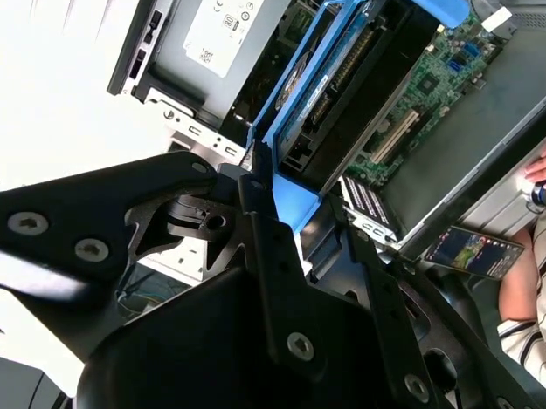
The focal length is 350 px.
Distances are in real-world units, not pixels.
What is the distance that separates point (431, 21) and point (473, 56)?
1.215 ft

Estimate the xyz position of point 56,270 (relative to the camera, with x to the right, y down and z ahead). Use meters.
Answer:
(-0.038, 0.012, 0.061)

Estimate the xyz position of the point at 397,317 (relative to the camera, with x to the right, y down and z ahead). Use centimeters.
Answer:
(3.1, 2.9, 8.7)

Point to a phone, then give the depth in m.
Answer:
(469, 250), 0.585 m

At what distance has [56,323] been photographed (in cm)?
6.1

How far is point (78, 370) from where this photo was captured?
0.060 m

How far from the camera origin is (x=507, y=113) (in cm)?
35.9

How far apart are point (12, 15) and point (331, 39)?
47.3 centimetres

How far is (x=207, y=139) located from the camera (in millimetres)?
320

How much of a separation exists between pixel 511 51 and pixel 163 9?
0.394 meters

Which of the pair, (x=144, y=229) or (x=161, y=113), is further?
(x=161, y=113)

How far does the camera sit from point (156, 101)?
30.4cm

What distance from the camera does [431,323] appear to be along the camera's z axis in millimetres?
107

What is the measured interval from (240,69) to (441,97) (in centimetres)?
29.0

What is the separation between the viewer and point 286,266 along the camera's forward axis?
84 mm

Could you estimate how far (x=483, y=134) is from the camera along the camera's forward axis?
375 mm

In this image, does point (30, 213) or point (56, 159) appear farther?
point (56, 159)

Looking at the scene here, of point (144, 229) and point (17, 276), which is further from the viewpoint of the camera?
point (144, 229)
